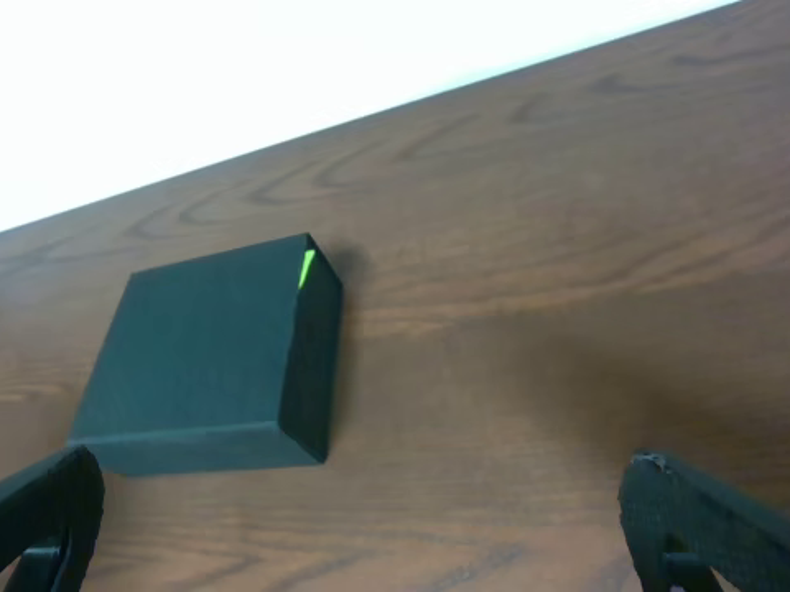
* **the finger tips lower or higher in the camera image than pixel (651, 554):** Higher.
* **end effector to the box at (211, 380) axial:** 28 cm.
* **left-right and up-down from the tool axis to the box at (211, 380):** Left 12 cm, down 16 cm.
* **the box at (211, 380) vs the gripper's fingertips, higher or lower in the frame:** Higher.
